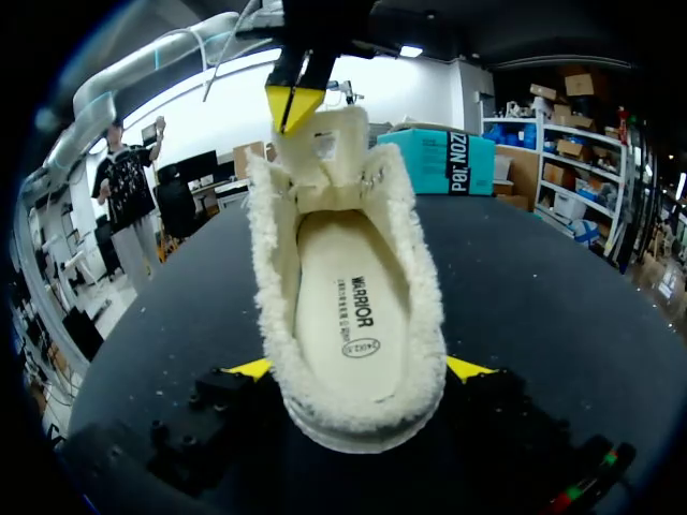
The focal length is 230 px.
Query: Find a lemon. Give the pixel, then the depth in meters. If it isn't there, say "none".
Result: none
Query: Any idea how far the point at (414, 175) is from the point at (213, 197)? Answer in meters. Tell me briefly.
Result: Straight line: 2.726 m.
